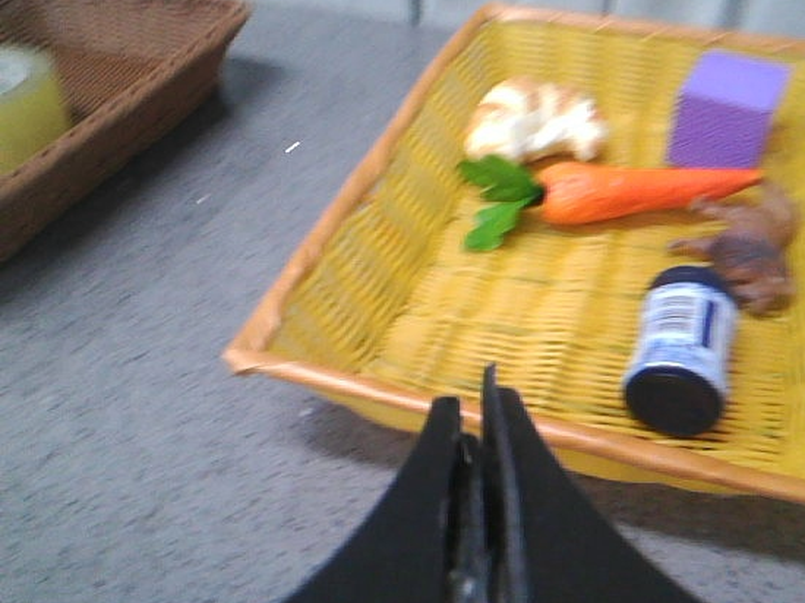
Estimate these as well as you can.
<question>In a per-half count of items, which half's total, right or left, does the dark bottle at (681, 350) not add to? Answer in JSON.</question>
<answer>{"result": "left"}</answer>
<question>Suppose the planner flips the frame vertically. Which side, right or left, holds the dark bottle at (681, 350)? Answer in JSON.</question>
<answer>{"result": "right"}</answer>
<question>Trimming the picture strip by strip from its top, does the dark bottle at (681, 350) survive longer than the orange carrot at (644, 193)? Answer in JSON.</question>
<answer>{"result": "yes"}</answer>
